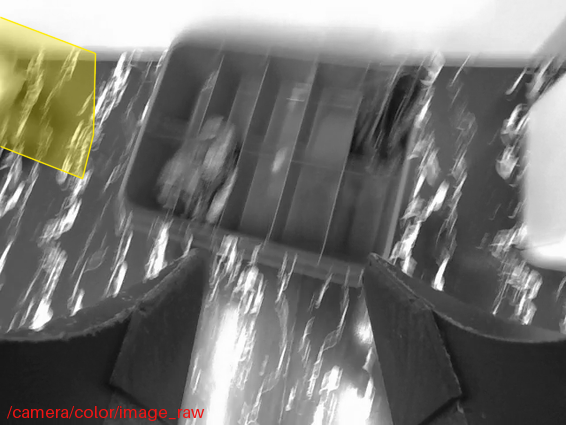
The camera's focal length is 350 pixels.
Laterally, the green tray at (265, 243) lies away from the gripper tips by 2.1 cm left.
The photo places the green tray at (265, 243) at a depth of 38.7 cm.
